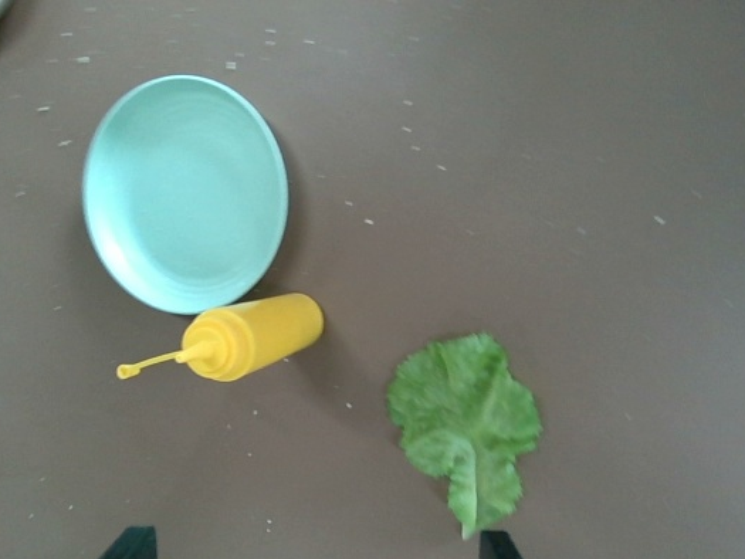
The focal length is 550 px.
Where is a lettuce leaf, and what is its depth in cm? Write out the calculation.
Location: (467, 419)
Endpoints: (423, 351), (517, 501)
Span in pixels = √((517 − 423)² + (501 − 351)²) = 177 px
True span ≈ 14.5 cm
Distance = focal length × true span ÷ span in pixels = 550 × 14.5 ÷ 177 = 45.1 cm
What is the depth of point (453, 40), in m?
0.409
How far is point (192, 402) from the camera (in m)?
0.527
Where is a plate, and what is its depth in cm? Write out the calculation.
Location: (183, 187)
Endpoints: (185, 75), (185, 312)
Span in pixels = 312 − 75 = 237 px
True span ≈ 19.7 cm
Distance = focal length × true span ÷ span in pixels = 550 × 19.7 ÷ 237 = 45.7 cm
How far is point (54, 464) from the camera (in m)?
0.591
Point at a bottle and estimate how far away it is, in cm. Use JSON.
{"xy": [237, 339], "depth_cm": 33.8}
